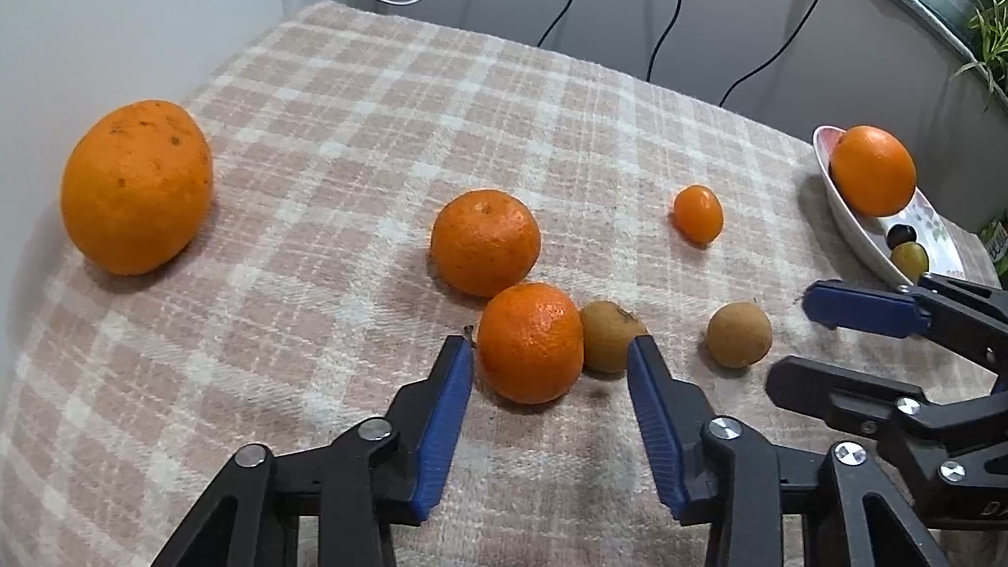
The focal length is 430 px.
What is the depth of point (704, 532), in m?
0.11
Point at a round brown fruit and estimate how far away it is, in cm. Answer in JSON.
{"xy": [739, 334], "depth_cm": 15.1}
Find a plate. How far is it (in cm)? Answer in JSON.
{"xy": [851, 218], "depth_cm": 21.0}
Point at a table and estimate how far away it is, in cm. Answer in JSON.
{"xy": [348, 106], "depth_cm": 20.5}
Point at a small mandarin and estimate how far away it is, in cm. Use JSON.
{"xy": [698, 213], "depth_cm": 19.9}
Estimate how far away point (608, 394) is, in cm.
14.3
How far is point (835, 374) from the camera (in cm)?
10.5
